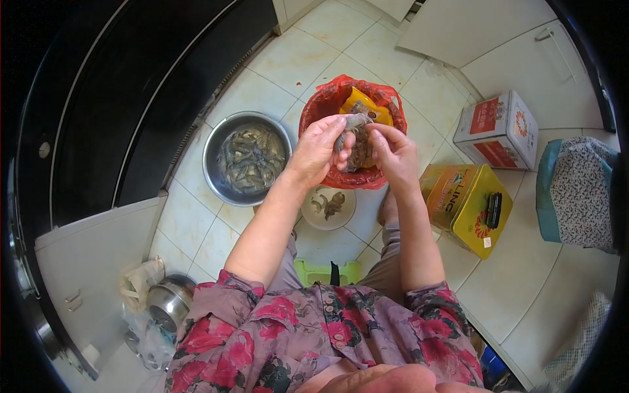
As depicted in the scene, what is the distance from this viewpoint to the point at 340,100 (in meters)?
0.501

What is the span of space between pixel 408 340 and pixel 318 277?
573 millimetres

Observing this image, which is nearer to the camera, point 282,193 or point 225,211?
point 282,193

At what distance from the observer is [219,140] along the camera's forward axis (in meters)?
0.696

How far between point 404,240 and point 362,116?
0.720ft

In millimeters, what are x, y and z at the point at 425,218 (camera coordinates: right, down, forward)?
(176, 23, 296)

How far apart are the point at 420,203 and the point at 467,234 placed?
1.106 feet

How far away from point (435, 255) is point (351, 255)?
54.6 cm

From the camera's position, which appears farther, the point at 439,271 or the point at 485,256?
the point at 485,256

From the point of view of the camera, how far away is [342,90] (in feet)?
1.527

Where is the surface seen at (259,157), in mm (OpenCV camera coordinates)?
(-224, -182, 741)

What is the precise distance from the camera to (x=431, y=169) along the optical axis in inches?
28.87

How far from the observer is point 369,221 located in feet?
2.671

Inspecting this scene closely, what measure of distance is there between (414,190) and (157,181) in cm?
92.1

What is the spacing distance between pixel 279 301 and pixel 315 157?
0.225 meters

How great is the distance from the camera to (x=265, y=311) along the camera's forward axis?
0.244 meters

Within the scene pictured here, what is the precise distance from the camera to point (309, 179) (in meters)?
0.289

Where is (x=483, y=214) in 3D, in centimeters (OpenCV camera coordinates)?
(50.2, 3.1, 45.8)

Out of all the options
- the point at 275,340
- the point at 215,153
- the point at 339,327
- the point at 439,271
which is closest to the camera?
the point at 275,340

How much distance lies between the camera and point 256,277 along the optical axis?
302 millimetres

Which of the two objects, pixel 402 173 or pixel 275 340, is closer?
pixel 275 340

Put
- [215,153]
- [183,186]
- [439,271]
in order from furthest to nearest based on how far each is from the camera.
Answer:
[183,186]
[215,153]
[439,271]

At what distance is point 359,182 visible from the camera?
1.587 feet
